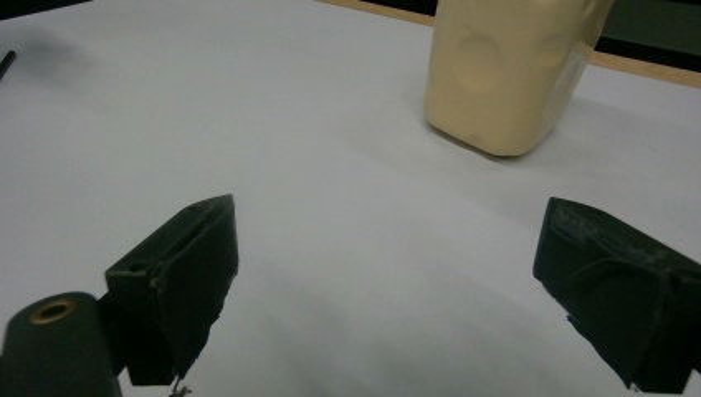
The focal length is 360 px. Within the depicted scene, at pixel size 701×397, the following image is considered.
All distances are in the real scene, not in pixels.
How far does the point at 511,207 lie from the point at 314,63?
24.4 centimetres

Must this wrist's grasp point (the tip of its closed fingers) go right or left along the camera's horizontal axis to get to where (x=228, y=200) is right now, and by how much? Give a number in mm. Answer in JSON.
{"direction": "left", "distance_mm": 38}

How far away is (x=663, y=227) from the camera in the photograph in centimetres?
20.3

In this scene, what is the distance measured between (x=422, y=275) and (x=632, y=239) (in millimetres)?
117

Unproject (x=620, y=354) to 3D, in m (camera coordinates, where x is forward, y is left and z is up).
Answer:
(0.070, -0.053, -0.031)

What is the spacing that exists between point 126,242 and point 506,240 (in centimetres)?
21.1

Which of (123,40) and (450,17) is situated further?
(123,40)

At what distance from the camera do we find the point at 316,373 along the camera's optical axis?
14.9cm

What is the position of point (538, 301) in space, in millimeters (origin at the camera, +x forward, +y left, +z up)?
(171, -90, -50)

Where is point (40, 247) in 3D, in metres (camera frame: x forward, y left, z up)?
(0.198, 0.172, -0.027)

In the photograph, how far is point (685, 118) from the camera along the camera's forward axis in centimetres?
28.4

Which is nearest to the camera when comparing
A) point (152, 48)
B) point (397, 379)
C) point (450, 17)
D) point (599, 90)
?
point (397, 379)

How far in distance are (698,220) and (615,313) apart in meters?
0.202

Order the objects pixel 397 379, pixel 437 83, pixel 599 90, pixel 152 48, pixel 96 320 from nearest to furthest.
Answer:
pixel 96 320 < pixel 397 379 < pixel 437 83 < pixel 599 90 < pixel 152 48

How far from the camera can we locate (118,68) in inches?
14.20

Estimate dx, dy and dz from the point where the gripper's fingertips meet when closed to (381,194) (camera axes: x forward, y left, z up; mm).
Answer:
(113, -11, 9)

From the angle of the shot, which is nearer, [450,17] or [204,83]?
[450,17]

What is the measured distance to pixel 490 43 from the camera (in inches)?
7.92

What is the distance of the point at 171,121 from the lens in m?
0.290

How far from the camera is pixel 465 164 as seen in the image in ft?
0.805

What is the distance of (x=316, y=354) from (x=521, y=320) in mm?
95

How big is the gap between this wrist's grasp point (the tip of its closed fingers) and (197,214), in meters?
0.054

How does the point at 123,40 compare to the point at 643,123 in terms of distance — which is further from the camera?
the point at 123,40

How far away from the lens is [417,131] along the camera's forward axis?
0.900ft

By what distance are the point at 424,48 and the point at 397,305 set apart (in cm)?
30.9

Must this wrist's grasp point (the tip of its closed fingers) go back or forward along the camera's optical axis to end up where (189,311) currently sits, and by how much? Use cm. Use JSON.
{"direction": "back", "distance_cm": 4.3}

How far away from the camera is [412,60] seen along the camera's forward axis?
0.367m
